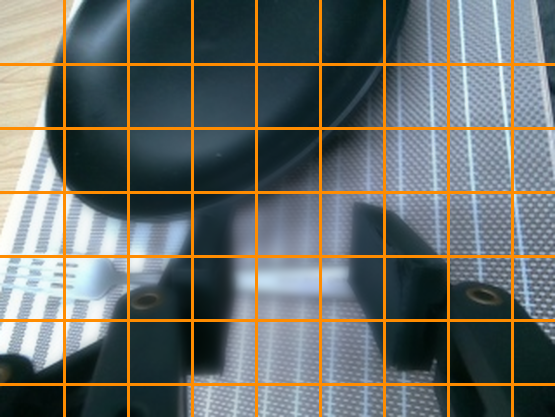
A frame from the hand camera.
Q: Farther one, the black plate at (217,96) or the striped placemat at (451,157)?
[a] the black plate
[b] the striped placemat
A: [a] the black plate
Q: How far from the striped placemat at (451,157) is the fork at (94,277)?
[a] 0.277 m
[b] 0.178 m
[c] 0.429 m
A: [b] 0.178 m
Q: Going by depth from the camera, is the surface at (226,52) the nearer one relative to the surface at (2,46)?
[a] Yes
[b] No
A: [a] Yes
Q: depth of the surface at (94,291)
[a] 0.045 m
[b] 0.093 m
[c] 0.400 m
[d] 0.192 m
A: [d] 0.192 m
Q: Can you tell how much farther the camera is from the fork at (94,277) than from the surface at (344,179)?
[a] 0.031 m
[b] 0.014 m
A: [a] 0.031 m
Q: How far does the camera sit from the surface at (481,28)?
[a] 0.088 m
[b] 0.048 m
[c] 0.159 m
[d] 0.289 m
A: [c] 0.159 m
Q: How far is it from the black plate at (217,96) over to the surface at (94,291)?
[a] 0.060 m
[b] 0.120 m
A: [b] 0.120 m
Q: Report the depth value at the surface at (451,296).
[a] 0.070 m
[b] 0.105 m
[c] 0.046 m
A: [a] 0.070 m
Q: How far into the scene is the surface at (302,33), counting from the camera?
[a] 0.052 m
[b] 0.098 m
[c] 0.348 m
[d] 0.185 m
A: [d] 0.185 m
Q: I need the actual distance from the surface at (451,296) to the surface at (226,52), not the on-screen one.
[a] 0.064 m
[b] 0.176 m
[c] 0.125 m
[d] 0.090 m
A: [b] 0.176 m
